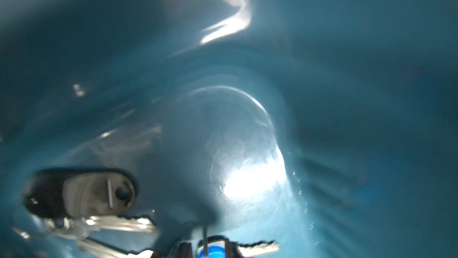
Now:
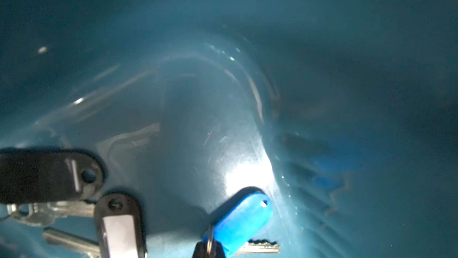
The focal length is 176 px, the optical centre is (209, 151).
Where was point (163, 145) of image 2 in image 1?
[189, 164]
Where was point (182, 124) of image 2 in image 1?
[207, 146]
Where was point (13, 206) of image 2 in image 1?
[51, 220]
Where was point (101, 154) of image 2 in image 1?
[132, 173]
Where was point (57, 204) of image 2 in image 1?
[90, 218]
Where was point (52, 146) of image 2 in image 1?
[89, 166]
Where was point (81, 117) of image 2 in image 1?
[117, 140]
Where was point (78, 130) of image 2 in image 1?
[113, 152]
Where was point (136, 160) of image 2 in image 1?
[164, 178]
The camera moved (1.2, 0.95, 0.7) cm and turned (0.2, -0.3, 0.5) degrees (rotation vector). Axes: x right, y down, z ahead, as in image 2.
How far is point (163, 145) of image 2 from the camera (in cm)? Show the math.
Same point in image 1: (189, 164)
Lens distortion: small
Corrected for the turn = (189, 164) rotated by (-0.2, 0.3, -0.5) degrees = (190, 165)
Parallax in x = 190 - 163 = 27 px
Pixels from centre = 190 - 209 = -19 px
Depth = (focal length * move right - pixels from centre * move ahead) / parallax = (176 * 1.2 - (-19) * 0.7) / 27 = (211.2 - (-13.3)) / 27 = 224.5 / 27 = 8.3 cm
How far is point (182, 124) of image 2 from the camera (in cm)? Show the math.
Same point in image 1: (207, 146)
Lens distortion: small
Corrected for the turn = (207, 146) rotated by (-0.2, 0.3, -0.5) degrees = (208, 147)
Parallax in x = 208 - 182 = 26 px
Pixels from centre = 208 - 209 = -1 px
Depth = (focal length * move right - pixels from centre * move ahead) / parallax = (176 * 1.2 - (-1) * 0.7) / 26 = (211.2 - (-0.7)) / 26 = 211.9 / 26 = 8.2 cm
